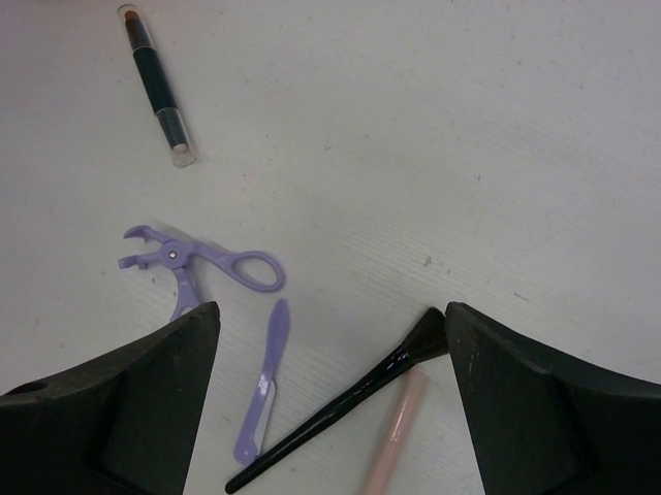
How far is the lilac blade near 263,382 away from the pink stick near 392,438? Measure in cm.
Roughly 8.7 cm.
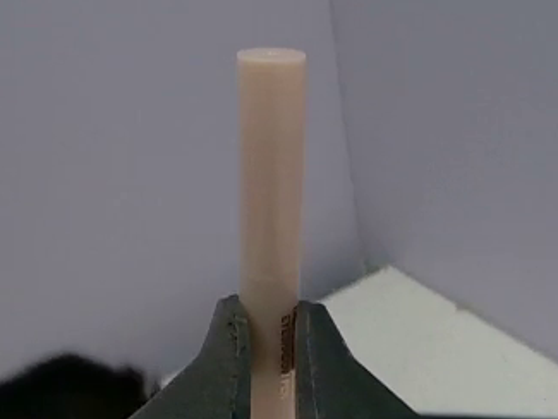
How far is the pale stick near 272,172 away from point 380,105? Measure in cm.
Roughly 43.6 cm.
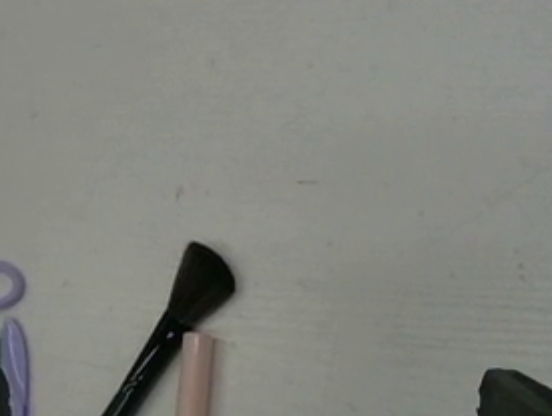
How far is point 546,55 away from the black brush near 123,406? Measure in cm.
Roughly 22.9 cm.
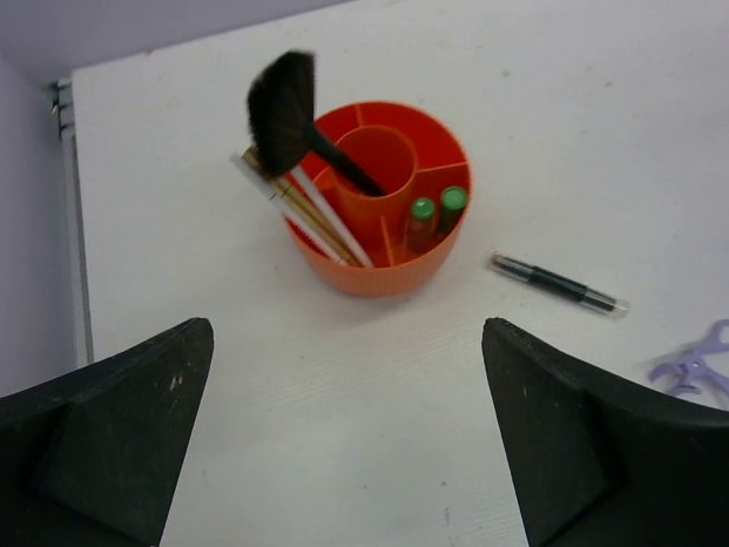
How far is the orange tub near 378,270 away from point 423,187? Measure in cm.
Roughly 8.3 cm.
